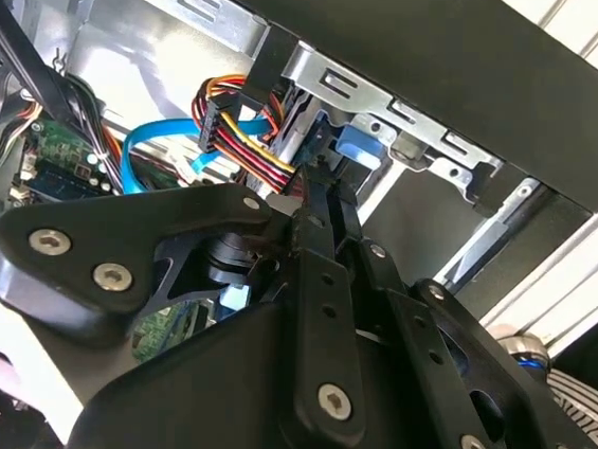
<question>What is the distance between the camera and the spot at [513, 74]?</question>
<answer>Depth: 13 cm.</answer>
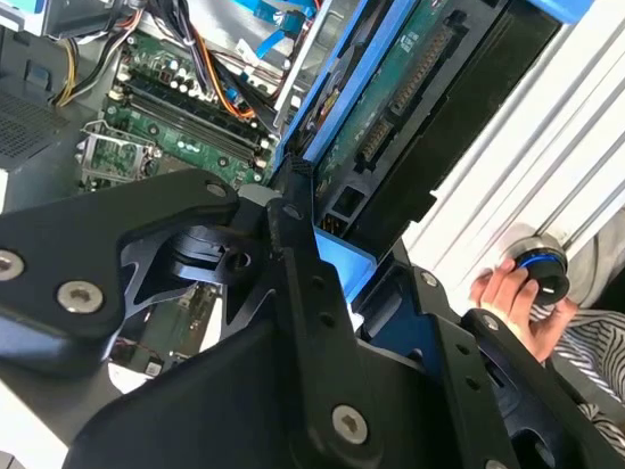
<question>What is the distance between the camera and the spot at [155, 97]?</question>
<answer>Depth: 41 cm.</answer>
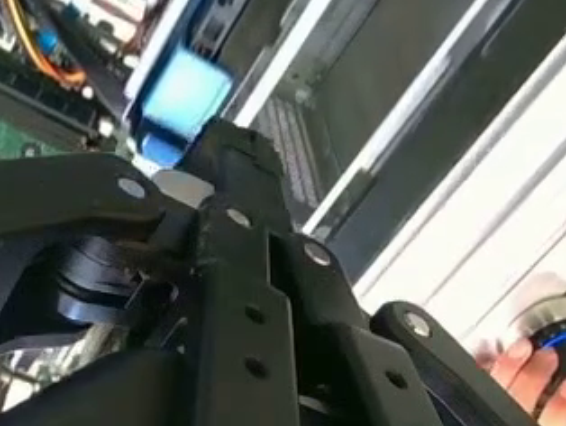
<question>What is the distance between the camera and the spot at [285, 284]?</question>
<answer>Depth: 13 cm.</answer>
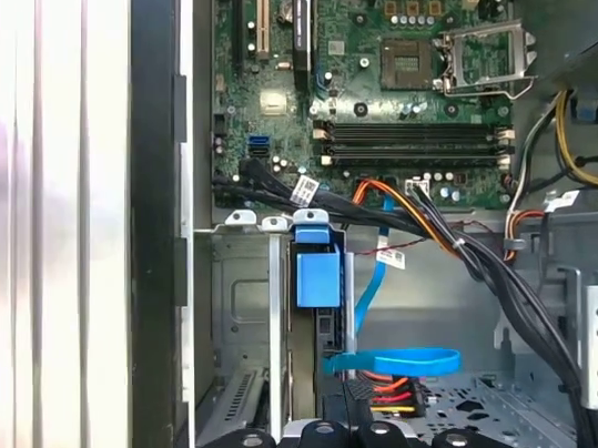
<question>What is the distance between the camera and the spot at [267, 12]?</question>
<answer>Depth: 35 cm.</answer>
